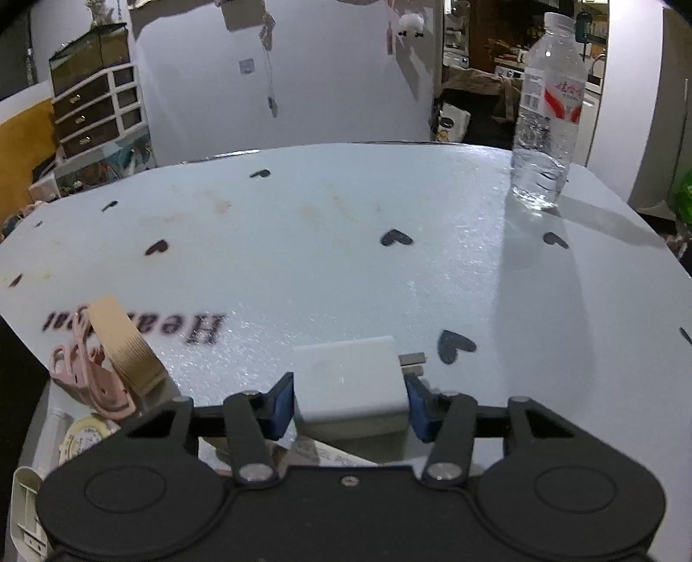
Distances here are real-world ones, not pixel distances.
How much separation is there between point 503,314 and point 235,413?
18.3 cm

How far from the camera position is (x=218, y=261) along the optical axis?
0.26 metres

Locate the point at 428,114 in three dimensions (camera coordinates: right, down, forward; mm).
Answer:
(274, -677, 1015)

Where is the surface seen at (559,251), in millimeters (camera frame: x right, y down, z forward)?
(189, -45, 251)

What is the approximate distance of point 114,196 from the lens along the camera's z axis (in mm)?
402

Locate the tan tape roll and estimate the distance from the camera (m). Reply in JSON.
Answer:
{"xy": [123, 346], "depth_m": 0.145}

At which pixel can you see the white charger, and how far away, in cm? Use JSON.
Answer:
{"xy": [350, 385], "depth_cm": 12.7}

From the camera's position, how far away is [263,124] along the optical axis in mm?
1037

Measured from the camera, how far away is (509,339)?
0.19 metres

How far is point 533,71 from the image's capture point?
224 millimetres

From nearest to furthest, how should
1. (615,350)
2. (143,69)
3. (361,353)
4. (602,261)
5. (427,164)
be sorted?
(361,353), (615,350), (602,261), (427,164), (143,69)

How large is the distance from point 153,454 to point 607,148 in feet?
6.45

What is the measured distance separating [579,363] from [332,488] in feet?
0.63

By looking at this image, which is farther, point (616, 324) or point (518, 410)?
point (616, 324)

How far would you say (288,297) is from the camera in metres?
0.22

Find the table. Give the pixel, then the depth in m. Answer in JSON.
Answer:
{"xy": [329, 242], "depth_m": 0.267}

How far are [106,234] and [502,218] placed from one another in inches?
18.25

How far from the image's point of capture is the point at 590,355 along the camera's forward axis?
172mm

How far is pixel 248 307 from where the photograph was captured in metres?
0.22

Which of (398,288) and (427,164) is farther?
(427,164)
